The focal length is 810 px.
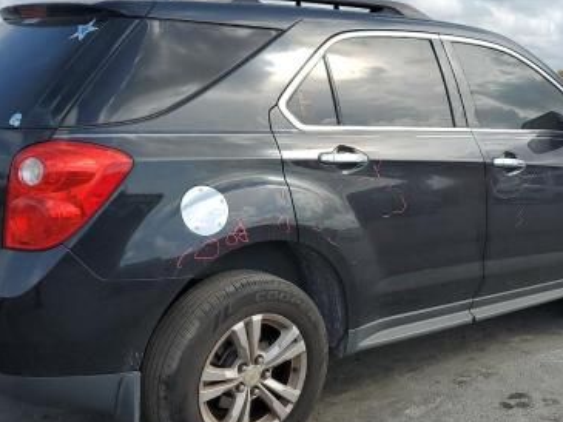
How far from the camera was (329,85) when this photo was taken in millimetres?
3302

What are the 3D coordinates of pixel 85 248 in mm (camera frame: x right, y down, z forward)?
(-629, 122, 2622)

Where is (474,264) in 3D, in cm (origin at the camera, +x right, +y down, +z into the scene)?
(90, 25, 377)

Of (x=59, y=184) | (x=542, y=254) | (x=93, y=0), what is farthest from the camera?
(x=542, y=254)

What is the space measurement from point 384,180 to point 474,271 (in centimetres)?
78

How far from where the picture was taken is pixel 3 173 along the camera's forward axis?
269cm

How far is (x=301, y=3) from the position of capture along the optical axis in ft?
11.7

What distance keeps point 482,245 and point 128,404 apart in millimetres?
1827

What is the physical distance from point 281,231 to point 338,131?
525 millimetres

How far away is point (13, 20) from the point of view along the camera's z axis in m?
3.35

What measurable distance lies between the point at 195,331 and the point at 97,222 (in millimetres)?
504

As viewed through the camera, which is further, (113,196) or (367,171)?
(367,171)

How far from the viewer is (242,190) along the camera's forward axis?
2.91 metres

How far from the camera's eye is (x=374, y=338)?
3.49 metres

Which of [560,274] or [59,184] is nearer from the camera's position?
[59,184]

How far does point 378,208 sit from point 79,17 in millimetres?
1373

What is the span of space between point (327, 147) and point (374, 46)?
607 mm

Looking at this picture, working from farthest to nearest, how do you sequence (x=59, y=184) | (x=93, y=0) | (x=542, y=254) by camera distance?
1. (x=542, y=254)
2. (x=93, y=0)
3. (x=59, y=184)

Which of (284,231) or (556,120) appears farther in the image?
(556,120)

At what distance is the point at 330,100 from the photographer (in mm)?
3286

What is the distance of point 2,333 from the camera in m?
2.63

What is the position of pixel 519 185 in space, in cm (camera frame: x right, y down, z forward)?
(114, -12, 389)

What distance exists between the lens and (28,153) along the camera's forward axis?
105 inches
